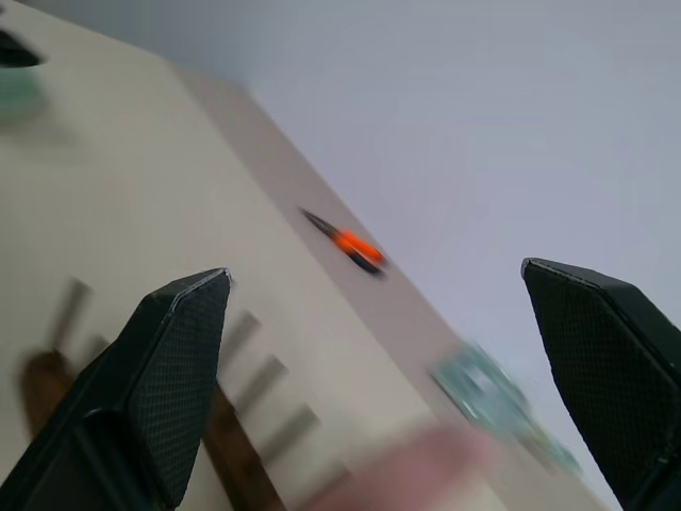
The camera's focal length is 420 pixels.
**Is it more than 16 in from the camera to the spot at pixel column 272, row 232? Format: JSON**
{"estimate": true}

**What is the depth value of the spot at pixel column 430, row 180? (in inches) No need to be exact. Format: JSON**
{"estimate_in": 26}

**What's the depth to the spot at pixel column 176, row 392? (in inches) No need to be exact. Format: JSON**
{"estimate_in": 3}

**Identify whichever of the spot at pixel column 275, row 126 and the spot at pixel column 178, row 447 lies farther from the camera. Format: JSON**
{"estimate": "spot at pixel column 275, row 126"}

**I'd like to know the distance between the spot at pixel column 275, row 126 and the spot at pixel column 175, row 442. (in inches) No need to be exact. Format: JSON**
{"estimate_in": 32}

**Range to the spot at pixel column 175, row 442? (in inches) No need to be exact. Format: JSON**
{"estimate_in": 3}

